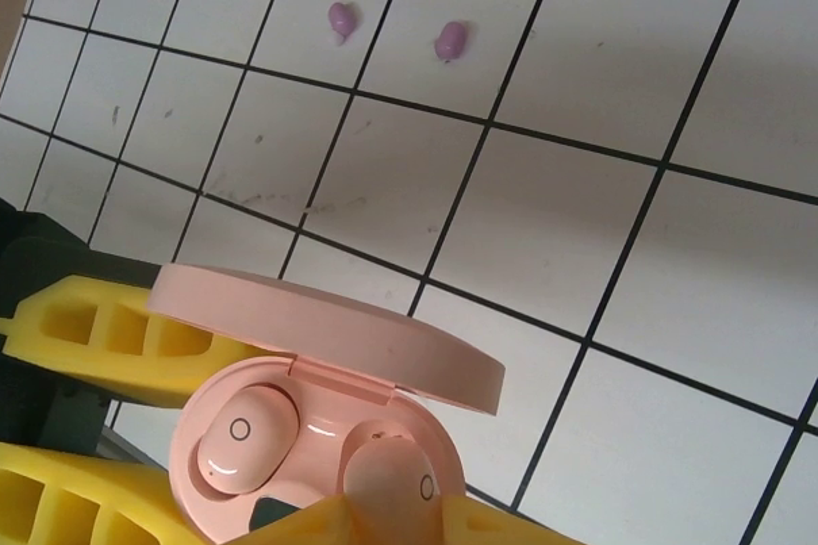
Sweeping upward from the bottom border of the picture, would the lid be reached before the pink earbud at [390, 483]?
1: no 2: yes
1

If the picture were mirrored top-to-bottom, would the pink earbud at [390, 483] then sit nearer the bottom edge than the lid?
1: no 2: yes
1

